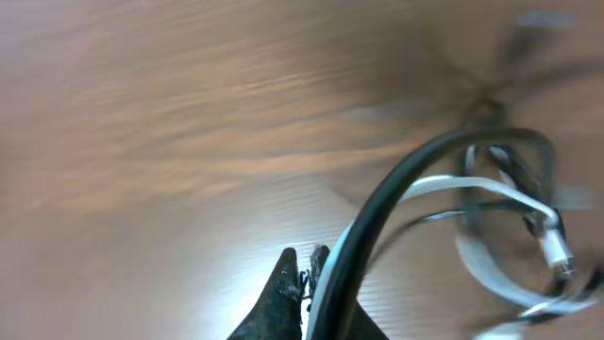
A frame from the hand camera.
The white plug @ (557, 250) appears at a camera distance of 23.4cm.
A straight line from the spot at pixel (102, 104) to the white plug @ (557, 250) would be 41.1cm long.
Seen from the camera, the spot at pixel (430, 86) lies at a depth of 25.0cm.
